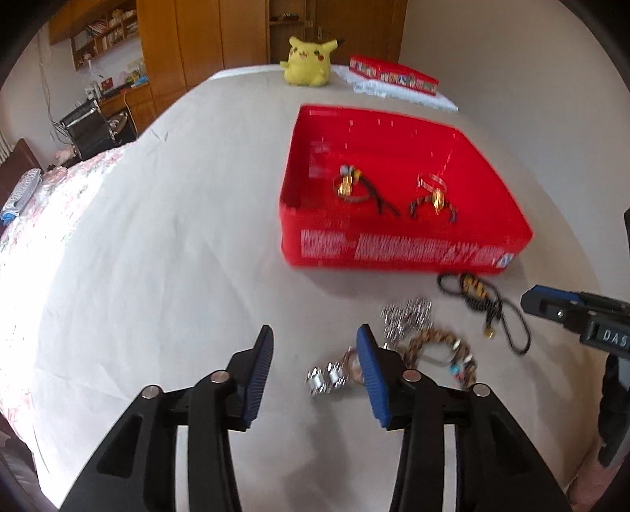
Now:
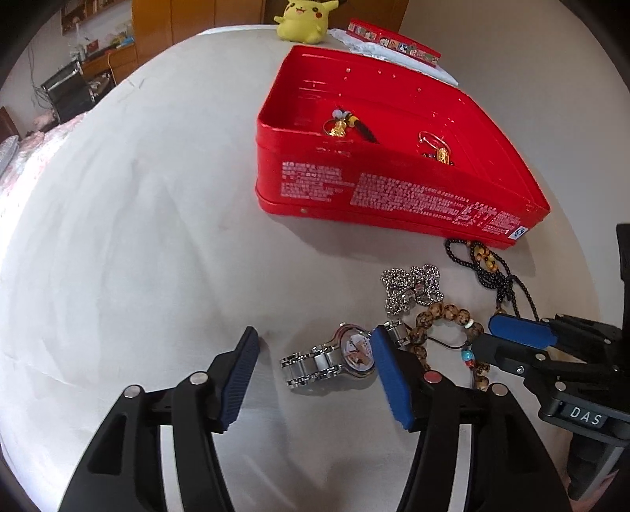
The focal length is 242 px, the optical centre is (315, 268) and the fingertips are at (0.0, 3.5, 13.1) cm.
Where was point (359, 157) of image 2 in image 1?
[357, 222]
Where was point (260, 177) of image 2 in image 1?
[284, 240]
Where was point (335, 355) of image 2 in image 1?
[344, 370]
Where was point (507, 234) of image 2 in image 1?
[494, 263]
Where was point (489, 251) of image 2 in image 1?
[478, 280]
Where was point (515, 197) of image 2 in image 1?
[493, 233]
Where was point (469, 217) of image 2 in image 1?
[454, 256]
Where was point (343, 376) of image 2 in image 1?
[351, 387]
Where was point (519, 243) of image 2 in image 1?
[511, 266]
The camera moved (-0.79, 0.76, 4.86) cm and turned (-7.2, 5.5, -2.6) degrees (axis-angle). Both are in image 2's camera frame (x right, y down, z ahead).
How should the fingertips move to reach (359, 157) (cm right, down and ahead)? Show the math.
In image 1: (357, 222)
Lens distortion: too large to triangulate
Estimated depth ≈ 11.5 cm
Right of the camera ≈ 2.3 cm
Down from the camera ≈ -5.8 cm
Offset = (right, down, depth) − fingertips = (2.3, -5.8, 11.5) − (0.0, 3.5, 13.1) = (2.3, -9.3, -1.6) cm
Between the fingers? no
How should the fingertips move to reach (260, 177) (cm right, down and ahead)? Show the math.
In image 1: (284, 240)
Lens distortion: too large to triangulate
Estimated depth ≈ 13.5 cm
Right of the camera ≈ -3.3 cm
Down from the camera ≈ -5.4 cm
Offset = (right, down, depth) − fingertips = (-3.3, -5.4, 13.5) − (0.0, 3.5, 13.1) = (-3.3, -8.9, 0.4) cm
Between the fingers? no
